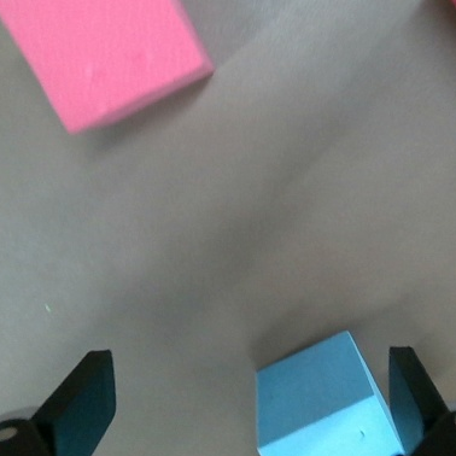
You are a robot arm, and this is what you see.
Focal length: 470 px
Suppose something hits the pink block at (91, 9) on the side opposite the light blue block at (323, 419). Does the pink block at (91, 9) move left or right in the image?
right

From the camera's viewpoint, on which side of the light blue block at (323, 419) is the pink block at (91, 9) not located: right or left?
right

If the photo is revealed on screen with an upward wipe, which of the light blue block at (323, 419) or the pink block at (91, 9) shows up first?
the light blue block

